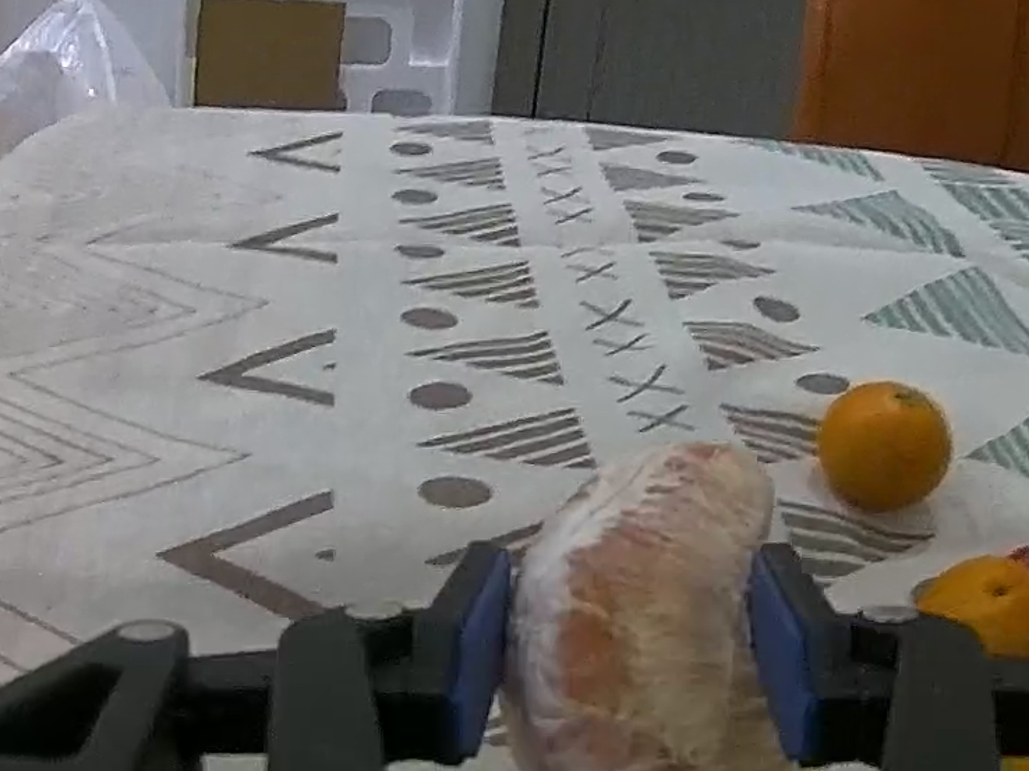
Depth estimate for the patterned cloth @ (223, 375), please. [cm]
29.5
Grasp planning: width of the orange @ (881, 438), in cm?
3.9
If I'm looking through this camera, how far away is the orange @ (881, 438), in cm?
28.2
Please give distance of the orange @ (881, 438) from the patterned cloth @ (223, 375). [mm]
194
